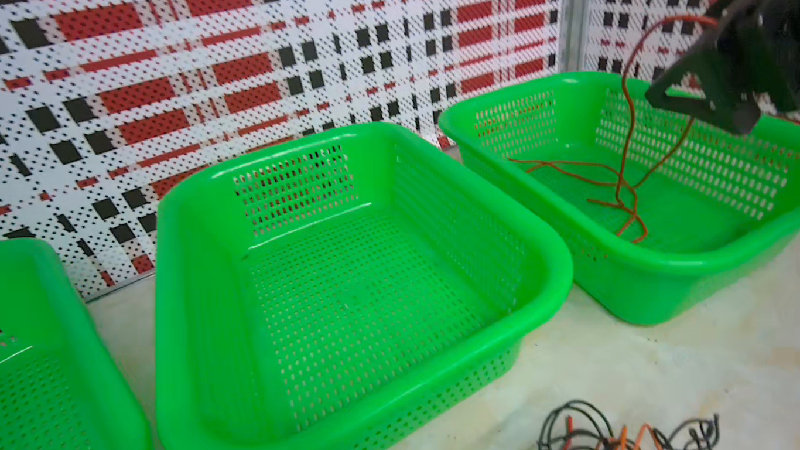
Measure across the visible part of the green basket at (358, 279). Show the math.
Actual size ~ 27.3 cm
Edge pixels: (156, 399), (487, 183)
Size in the image = sqrt((487 - 156)**2 + (399 - 183)**2) = 395 px
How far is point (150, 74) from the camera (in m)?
0.439
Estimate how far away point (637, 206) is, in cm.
46.6
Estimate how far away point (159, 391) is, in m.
0.217
